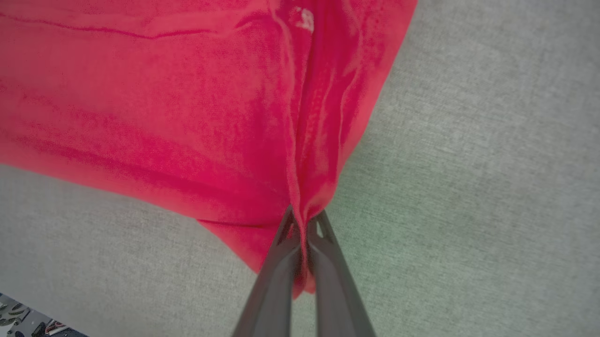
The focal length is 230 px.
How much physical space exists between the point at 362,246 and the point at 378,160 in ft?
0.152

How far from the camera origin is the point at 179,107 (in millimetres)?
116

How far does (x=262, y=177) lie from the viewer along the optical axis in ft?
0.381

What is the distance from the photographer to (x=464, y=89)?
4.36 inches

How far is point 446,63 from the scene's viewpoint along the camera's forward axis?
0.362 feet

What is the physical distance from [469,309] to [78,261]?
0.774ft

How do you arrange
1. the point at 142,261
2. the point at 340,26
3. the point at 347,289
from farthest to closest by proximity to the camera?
1. the point at 142,261
2. the point at 340,26
3. the point at 347,289

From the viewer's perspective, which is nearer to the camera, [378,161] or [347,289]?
[347,289]

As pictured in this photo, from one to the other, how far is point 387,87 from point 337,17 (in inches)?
1.56

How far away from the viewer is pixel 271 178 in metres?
0.115

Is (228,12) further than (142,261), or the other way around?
(142,261)

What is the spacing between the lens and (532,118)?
0.110 m

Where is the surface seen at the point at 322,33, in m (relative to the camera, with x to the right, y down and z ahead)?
(0.010, -0.060, 0.101)

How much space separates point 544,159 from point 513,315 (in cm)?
8.4

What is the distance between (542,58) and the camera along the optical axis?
0.355ft

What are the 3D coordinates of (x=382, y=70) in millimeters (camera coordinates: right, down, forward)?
(39, -46, 106)

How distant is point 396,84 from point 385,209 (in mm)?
63

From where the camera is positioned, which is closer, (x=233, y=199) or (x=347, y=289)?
(x=347, y=289)

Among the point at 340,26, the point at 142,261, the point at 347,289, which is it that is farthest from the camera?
the point at 142,261

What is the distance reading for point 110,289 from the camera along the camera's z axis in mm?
144

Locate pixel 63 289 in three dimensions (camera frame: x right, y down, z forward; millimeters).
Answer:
(-162, 83, 150)

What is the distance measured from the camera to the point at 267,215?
0.116m

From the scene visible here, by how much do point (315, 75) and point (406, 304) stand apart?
0.417 ft
